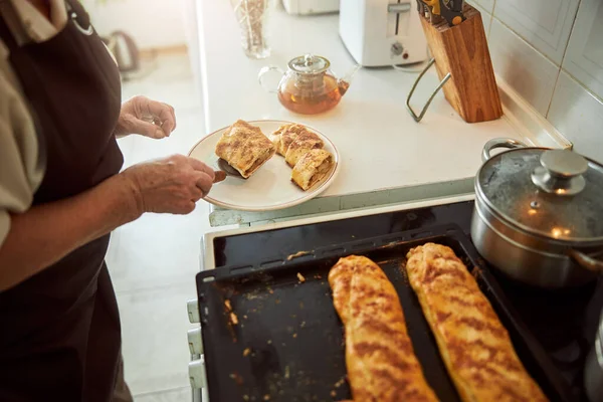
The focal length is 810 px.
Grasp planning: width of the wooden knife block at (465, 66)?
0.10 metres
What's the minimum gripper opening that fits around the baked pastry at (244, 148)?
0.09 metres
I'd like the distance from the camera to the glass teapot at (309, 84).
1.61 metres
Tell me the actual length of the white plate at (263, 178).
0.26 metres
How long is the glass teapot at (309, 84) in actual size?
0.18 metres
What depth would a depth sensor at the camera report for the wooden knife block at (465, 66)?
1.53 metres
